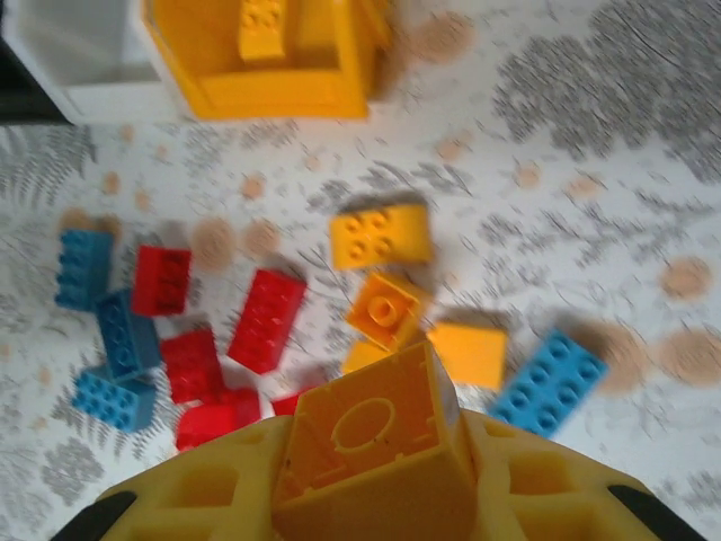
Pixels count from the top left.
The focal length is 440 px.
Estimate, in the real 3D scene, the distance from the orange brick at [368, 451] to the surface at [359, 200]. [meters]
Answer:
0.224
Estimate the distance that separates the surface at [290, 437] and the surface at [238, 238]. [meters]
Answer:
0.250
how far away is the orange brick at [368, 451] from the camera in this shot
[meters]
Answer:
0.067
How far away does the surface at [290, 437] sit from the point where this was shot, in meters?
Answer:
0.079
